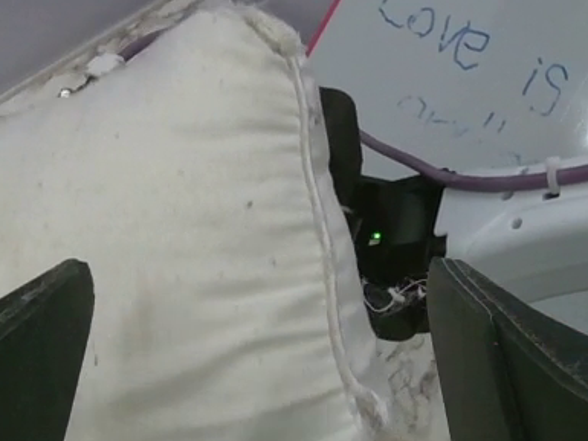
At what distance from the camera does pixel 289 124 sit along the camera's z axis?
31.0cm

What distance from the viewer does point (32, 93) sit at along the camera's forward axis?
76.2cm

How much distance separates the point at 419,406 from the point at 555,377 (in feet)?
1.73

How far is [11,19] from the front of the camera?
710 mm

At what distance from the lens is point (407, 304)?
339 mm

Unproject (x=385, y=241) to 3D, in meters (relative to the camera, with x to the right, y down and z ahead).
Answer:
(0.047, 0.011, 0.343)

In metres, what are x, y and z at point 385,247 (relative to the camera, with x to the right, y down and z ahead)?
(0.047, 0.014, 0.340)

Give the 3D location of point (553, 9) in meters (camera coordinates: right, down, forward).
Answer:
(0.239, -0.194, 0.596)

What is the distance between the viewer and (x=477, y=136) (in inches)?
24.77

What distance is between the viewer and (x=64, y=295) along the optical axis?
128mm

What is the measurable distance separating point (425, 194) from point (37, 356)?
26.4 centimetres

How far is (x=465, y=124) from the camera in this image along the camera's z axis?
0.63 meters

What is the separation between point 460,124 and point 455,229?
0.34 meters

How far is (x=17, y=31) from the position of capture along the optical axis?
729mm

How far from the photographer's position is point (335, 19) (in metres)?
0.69

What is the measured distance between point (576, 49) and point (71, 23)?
568mm

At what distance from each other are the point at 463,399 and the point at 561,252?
198 mm

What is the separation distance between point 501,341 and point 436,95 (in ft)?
1.88
